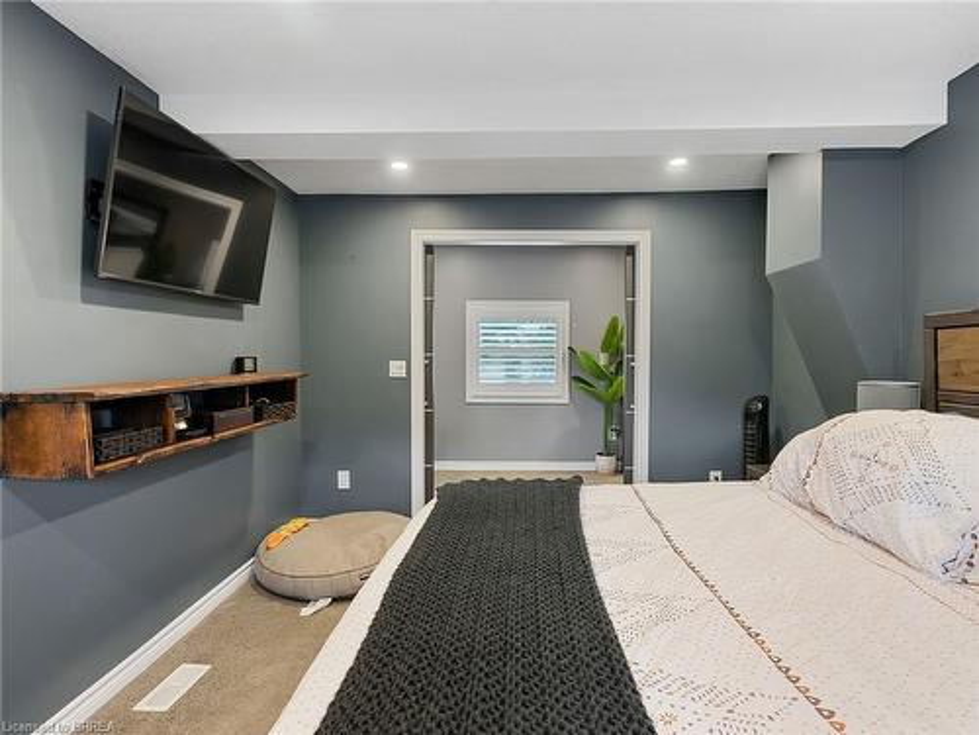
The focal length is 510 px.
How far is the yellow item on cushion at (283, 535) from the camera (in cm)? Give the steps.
Endpoints: (264, 549), (310, 518)
True span ≈ 31.2 cm
Span in pixels = √((310 - 264)² + (549 - 518)²) = 55 px
Depth = focal length × true span / span in pixels = 510 × 31.2 / 55 = 289.3 cm
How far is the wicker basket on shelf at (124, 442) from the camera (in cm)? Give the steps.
Endpoints: (93, 451), (164, 432)
True span ≈ 23.9 cm
Span in pixels = √((164 - 93)² + (451 - 432)²) = 73 px
Depth = focal length × true span / span in pixels = 510 × 23.9 / 73 = 167.0 cm
